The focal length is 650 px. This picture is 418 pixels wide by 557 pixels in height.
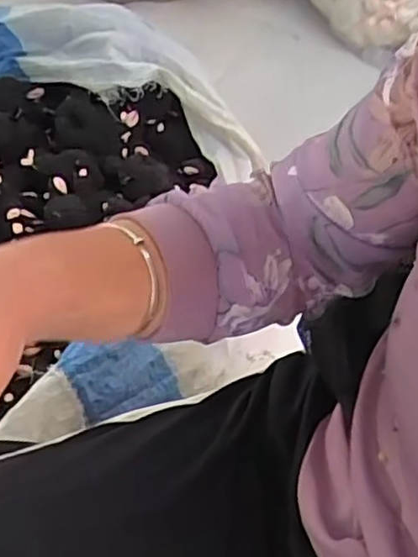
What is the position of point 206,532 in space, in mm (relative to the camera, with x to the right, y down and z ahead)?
(-2, 193, 485)

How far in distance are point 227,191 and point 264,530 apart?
26.2cm

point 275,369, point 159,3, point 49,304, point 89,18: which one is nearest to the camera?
point 49,304

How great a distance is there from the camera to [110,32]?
3.498 ft

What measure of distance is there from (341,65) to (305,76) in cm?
8.6

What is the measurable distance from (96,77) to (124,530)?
0.773 m

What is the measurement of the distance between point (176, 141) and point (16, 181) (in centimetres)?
27.5

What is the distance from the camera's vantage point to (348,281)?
42.6 cm

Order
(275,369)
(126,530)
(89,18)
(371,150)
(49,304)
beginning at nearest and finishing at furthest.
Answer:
1. (49,304)
2. (371,150)
3. (126,530)
4. (275,369)
5. (89,18)

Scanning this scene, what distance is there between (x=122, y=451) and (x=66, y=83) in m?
0.779

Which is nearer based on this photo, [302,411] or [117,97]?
[302,411]

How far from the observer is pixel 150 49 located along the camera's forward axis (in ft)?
3.467

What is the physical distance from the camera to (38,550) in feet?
1.449

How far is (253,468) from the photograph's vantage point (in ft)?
1.587

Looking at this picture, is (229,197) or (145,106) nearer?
(229,197)

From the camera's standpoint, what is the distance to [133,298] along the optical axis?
1.125 feet

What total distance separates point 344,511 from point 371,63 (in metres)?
1.252

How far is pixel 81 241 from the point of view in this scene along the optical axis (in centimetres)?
33.4

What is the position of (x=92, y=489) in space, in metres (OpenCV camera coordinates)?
(-0.083, 0.151, 0.461)

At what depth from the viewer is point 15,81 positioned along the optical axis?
3.720 ft

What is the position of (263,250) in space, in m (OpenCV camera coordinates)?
(0.034, -0.017, 0.403)

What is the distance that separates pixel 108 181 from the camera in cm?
109.6

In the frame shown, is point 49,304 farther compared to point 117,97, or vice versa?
point 117,97
